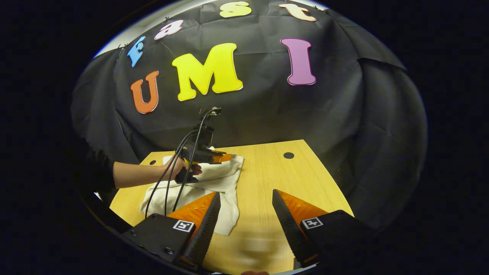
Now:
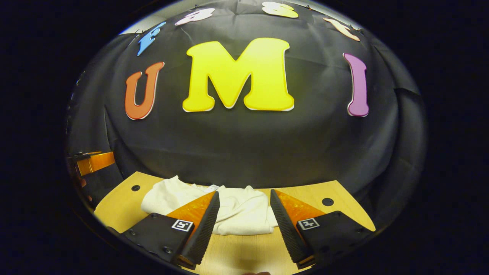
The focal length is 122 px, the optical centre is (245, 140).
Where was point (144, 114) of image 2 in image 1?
[153, 108]
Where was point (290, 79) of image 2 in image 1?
[238, 69]
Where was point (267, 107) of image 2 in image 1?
[226, 90]
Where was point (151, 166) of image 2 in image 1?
[162, 144]
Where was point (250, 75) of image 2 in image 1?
[213, 73]
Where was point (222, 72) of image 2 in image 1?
[197, 74]
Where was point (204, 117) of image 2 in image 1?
[192, 102]
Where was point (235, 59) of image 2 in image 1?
[203, 64]
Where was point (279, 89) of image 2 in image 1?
[232, 77]
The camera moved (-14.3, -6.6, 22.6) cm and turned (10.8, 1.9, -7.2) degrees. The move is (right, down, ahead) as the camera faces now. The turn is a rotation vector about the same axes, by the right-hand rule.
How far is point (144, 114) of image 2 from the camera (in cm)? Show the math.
Same point in image 1: (153, 108)
Lens distortion: too large to triangulate
Depth ≈ 39.0 cm
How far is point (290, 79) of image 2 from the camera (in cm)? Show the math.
Same point in image 1: (238, 69)
Lens distortion: too large to triangulate
Depth ≈ 30.8 cm
